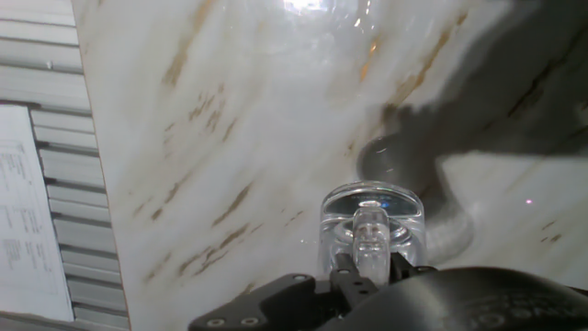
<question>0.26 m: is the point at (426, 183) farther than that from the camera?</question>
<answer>yes</answer>
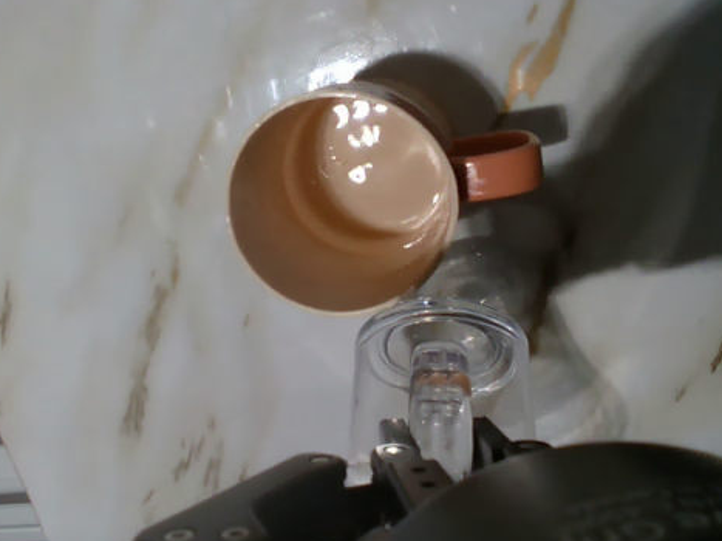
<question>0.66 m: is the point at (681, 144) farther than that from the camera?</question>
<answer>no</answer>
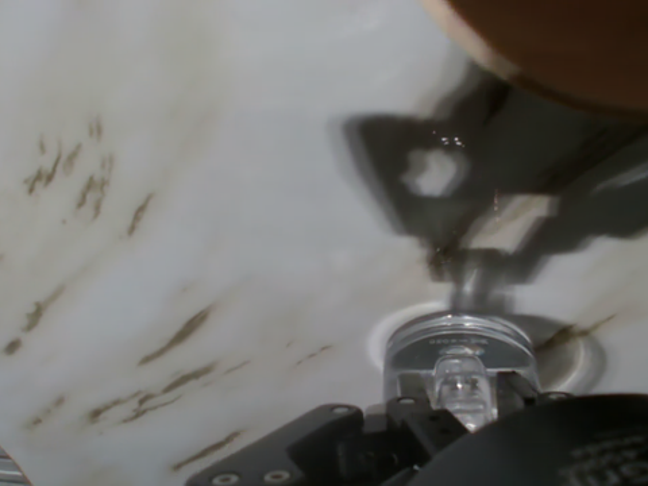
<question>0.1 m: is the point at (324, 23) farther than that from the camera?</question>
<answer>yes</answer>
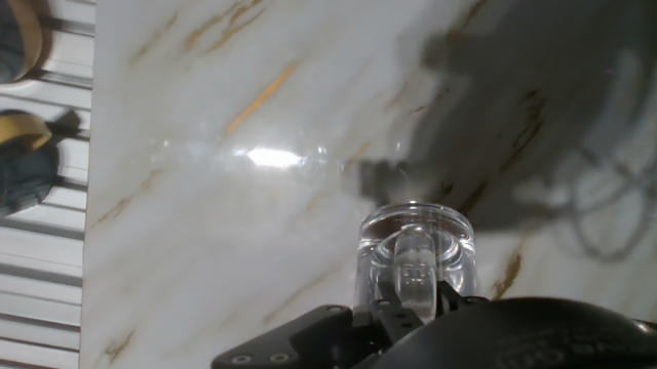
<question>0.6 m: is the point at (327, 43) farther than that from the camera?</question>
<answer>no</answer>
